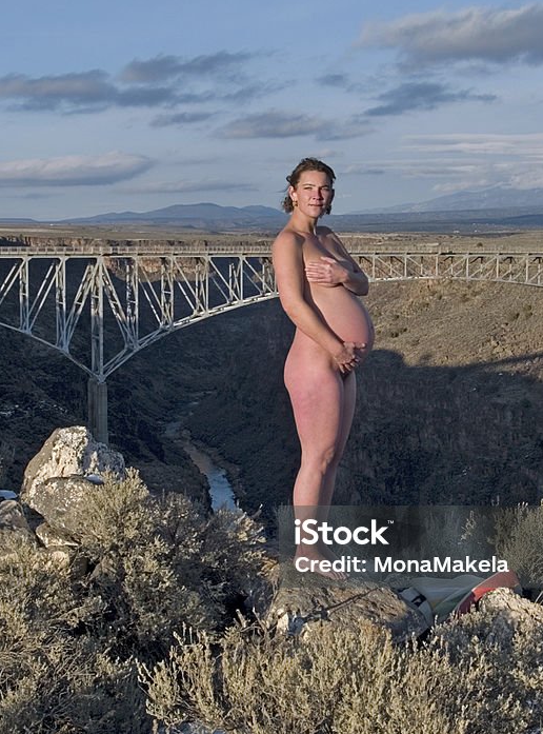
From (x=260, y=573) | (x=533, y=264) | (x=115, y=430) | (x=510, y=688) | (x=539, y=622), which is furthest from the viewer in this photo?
(x=533, y=264)

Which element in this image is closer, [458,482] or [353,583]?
[353,583]

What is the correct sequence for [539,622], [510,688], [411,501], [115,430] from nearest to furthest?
[510,688] < [539,622] < [411,501] < [115,430]

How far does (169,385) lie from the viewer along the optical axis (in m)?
70.9

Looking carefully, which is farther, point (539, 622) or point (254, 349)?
point (254, 349)

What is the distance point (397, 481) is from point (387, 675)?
39.4 m

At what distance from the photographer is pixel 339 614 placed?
7.64 metres

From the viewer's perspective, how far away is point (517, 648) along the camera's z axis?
5.98 m

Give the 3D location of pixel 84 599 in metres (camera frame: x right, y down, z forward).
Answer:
(-1.37, 1.71, 7.64)

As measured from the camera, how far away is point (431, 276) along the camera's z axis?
32.2 meters

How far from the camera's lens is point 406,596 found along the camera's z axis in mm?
8634

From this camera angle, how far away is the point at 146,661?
7595 millimetres

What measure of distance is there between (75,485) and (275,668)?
12.7 ft

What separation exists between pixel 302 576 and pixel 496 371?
46.5 m

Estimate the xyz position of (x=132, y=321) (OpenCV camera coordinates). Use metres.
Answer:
(-4.54, -1.48, 33.90)

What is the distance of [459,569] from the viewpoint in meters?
9.27

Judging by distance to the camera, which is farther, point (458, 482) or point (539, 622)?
point (458, 482)

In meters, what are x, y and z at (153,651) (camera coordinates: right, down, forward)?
(-0.88, 2.12, 7.73)

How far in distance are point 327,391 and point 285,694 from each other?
2963mm

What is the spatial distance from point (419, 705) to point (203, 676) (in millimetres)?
1231

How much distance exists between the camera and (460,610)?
8150mm

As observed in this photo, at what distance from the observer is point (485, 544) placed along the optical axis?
18532mm

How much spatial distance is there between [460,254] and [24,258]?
1433 cm
